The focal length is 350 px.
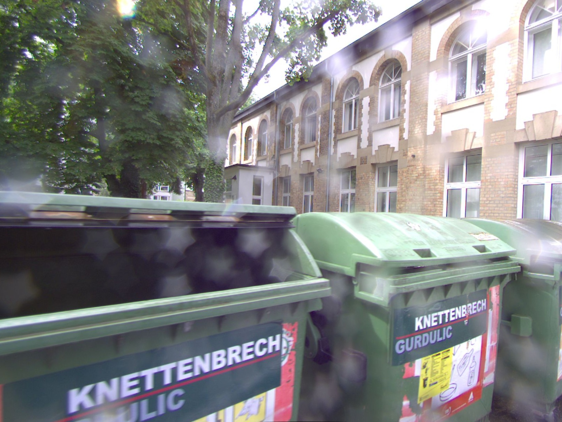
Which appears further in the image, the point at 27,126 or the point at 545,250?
the point at 27,126

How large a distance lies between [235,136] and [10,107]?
1206 centimetres

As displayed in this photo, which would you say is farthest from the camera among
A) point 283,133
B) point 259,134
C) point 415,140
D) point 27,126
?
point 259,134

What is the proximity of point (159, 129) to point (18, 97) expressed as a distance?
6254mm

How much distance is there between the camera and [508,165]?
319 inches

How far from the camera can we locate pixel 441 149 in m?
9.99

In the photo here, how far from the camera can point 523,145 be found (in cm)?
827

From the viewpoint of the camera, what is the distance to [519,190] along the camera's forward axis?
318 inches

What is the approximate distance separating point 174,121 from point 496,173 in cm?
1317

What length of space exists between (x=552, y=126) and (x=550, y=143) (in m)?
0.85

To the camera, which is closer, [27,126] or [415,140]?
[415,140]

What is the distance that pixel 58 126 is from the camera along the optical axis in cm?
1318

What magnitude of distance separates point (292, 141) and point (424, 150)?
8132 millimetres

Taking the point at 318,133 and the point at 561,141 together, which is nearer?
the point at 561,141

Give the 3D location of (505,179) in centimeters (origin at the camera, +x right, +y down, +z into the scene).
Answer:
(551, -74, 813)

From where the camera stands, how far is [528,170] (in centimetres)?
793

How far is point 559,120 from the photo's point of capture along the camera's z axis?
23.7 feet

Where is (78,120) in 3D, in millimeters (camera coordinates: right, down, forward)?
(-8438, -3626, 15142)

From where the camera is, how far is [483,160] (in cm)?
861

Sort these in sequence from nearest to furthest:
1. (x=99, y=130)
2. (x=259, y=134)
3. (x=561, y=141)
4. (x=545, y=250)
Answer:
(x=545, y=250) → (x=561, y=141) → (x=99, y=130) → (x=259, y=134)

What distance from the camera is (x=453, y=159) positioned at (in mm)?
10215

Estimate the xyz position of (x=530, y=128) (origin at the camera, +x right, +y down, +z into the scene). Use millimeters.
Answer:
(5776, -1844, 7633)

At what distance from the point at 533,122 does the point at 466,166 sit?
238 centimetres
